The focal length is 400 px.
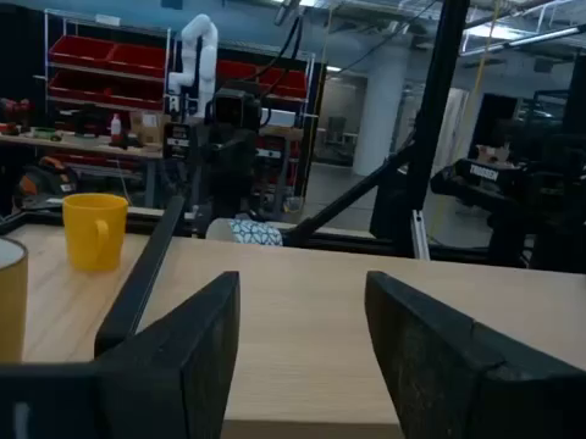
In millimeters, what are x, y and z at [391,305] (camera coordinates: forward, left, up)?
(89, -22, -19)

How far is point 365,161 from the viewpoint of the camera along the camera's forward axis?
4359 millimetres

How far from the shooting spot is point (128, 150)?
102.11 inches

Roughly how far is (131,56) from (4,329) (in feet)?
12.47

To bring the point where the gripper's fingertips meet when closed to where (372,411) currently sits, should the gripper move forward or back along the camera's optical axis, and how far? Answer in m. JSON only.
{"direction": "forward", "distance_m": 0.050}

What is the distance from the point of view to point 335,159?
433.5 cm

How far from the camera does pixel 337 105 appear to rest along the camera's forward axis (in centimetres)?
424.8

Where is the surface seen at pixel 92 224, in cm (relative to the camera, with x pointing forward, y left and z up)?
(52.8, 27.6, -0.8)

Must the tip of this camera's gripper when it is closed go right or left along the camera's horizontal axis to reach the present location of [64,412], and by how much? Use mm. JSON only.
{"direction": "left", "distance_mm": 25}

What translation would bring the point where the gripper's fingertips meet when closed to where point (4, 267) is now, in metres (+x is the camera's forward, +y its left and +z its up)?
(0.177, 0.224, -0.017)

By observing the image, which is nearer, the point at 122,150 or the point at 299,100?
the point at 122,150

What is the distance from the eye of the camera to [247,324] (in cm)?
20.4

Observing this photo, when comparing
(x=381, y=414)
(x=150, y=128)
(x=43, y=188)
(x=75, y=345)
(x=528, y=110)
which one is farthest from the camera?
(x=528, y=110)

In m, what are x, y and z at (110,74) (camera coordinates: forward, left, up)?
(3.441, 1.633, 1.292)

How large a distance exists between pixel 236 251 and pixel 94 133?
3131 millimetres

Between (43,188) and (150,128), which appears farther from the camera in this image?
(150,128)

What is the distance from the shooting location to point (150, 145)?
2.79 metres

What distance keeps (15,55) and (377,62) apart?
11.235 feet

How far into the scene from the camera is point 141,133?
2787 mm

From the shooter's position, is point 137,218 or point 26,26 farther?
point 26,26

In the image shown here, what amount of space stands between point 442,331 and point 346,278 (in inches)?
8.25

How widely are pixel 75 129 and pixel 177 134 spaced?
2856mm

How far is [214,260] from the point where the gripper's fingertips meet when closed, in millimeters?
169

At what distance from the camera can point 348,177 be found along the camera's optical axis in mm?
4338

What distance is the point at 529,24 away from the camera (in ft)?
13.52

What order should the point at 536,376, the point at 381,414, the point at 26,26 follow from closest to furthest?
1. the point at 536,376
2. the point at 381,414
3. the point at 26,26

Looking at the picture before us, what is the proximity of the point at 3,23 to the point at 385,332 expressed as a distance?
4316 millimetres
